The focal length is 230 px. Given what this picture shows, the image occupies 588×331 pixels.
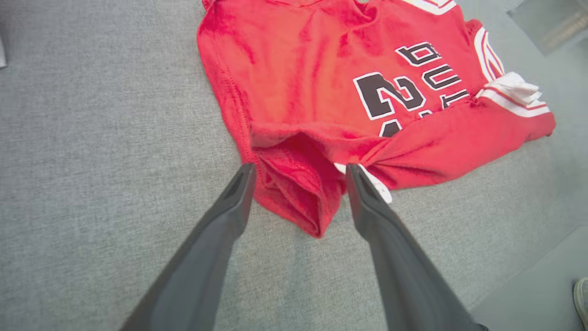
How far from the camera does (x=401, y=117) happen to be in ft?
0.676

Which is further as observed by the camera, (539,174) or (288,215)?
(539,174)

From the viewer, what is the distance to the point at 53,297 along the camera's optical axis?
108 millimetres

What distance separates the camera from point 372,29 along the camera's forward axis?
23.3 centimetres

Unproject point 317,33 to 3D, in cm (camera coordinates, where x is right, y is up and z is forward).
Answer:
(2.3, 11.8, 21.1)

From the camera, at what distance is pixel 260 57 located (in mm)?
188

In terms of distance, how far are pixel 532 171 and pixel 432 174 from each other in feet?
0.541

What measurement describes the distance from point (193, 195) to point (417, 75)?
0.242 meters

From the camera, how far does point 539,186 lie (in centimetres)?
24.9

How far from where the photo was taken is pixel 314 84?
0.641 feet

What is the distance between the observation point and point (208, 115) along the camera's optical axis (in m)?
0.162

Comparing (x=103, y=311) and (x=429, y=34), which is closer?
(x=103, y=311)

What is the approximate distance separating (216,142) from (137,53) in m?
0.092

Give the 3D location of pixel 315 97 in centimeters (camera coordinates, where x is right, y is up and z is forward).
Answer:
(2.0, 5.2, 19.1)

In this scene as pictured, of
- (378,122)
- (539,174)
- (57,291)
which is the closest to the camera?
(57,291)

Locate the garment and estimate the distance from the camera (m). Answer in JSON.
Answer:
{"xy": [299, 69], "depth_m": 0.195}

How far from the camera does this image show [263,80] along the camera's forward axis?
0.183m

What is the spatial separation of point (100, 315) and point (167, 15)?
21.4cm
